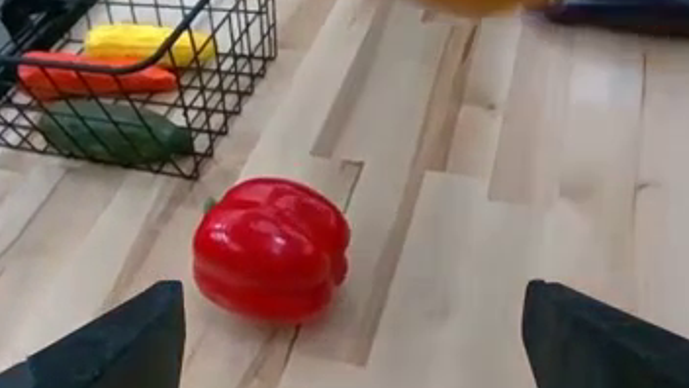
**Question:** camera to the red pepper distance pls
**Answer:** 337 mm

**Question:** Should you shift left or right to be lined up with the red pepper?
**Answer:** left

